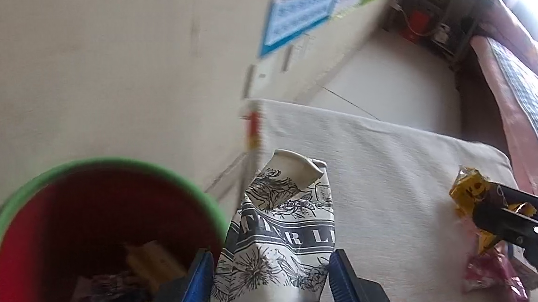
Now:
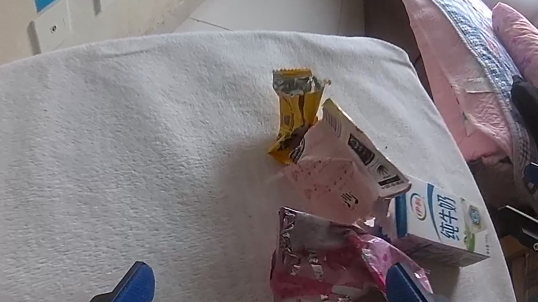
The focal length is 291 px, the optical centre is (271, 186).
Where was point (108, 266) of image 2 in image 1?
[395, 250]
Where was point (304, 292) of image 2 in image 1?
[473, 278]
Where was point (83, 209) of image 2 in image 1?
[380, 218]
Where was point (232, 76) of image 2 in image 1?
[433, 163]
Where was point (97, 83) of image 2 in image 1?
[368, 146]
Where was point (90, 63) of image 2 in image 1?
[358, 131]
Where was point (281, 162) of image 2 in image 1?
[460, 216]
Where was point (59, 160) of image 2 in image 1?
[359, 187]
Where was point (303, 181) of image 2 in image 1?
[473, 225]
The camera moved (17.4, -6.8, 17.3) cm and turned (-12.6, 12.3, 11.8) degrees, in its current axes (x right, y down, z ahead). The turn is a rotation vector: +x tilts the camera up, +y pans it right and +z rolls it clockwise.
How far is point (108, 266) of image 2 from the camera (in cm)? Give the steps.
Match in image 1: (395, 250)
Lens distortion: too large to triangulate
Estimated depth ≈ 15.1 cm
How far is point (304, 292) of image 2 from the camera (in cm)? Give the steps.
Match in image 1: (473, 278)
Lens distortion: too large to triangulate
Estimated depth ≈ 17.2 cm
